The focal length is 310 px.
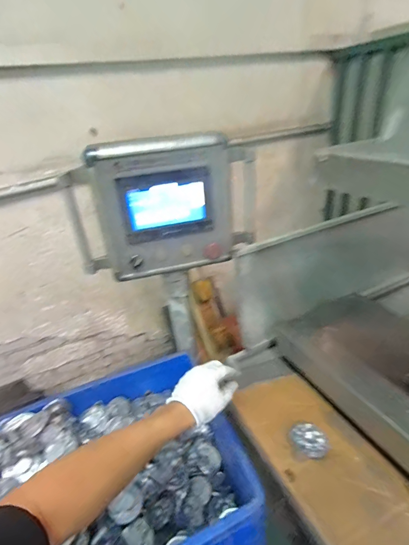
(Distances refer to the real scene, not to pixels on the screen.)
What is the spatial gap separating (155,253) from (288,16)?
53.01 inches

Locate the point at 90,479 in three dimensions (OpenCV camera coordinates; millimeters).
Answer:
(-139, 252, 376)

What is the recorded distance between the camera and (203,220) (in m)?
0.706

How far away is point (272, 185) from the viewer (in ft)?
5.539

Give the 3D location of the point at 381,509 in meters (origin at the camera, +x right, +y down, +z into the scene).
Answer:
(0.261, 0.349, 0.455)

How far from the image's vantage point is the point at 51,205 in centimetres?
122.1

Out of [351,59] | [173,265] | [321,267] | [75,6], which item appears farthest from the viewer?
[351,59]

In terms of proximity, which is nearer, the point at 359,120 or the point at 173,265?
the point at 173,265

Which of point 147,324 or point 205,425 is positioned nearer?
point 205,425

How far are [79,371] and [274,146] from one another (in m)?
1.548

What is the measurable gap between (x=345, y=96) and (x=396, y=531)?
1742 millimetres

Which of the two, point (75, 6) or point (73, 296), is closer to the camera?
point (75, 6)

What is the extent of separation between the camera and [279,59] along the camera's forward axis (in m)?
1.476

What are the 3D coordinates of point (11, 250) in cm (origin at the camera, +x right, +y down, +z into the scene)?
(-77.0, -8.9, 123.7)

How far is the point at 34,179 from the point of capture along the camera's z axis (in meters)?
1.165

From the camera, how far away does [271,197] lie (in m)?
1.731

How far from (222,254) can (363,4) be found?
4.779 ft

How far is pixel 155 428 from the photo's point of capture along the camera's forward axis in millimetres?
438

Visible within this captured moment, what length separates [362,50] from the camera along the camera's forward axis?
1466mm

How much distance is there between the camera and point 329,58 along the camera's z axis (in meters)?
1.494

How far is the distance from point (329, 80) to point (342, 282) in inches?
46.80

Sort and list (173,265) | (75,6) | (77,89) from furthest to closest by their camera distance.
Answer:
(77,89), (75,6), (173,265)

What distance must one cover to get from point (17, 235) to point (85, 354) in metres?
0.712
